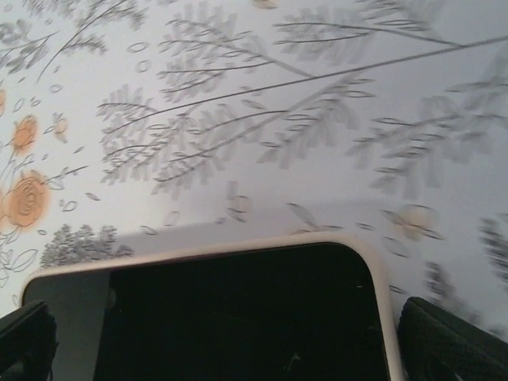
Question: what is distance of the phone located at (x=262, y=313) to the camera
1) 6.1 cm
2) 3.4 cm
3) 10.9 cm
4) 1.9 cm
Answer: 3

Question: hmm, the phone located at (x=262, y=313)... left of my hand or right?
1) right
2) left
Answer: 1

